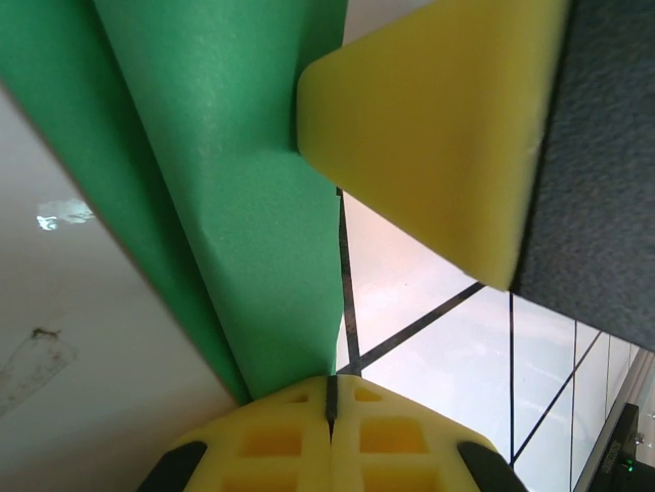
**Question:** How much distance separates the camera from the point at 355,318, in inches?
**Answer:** 4.1

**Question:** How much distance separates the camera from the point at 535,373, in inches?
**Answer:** 8.1

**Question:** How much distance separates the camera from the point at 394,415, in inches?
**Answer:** 2.8

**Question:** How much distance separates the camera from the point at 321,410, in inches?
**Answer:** 2.9

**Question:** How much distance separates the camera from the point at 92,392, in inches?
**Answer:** 2.4

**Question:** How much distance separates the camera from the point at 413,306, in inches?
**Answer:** 4.8

